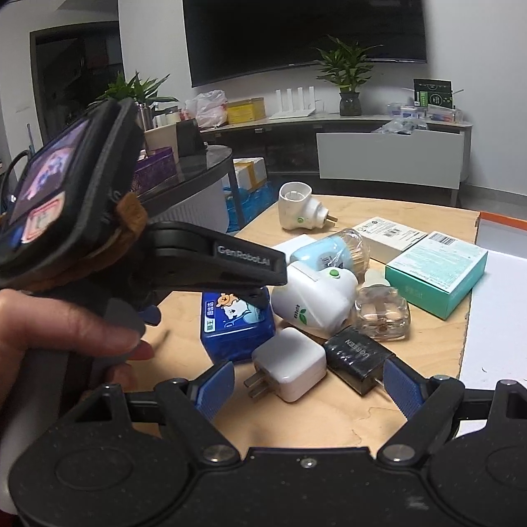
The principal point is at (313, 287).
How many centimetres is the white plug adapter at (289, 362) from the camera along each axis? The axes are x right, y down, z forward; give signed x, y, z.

(-1.2, 4.4, 18.5)

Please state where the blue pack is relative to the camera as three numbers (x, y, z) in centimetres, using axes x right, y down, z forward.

(-5.1, 2.6, 20.7)

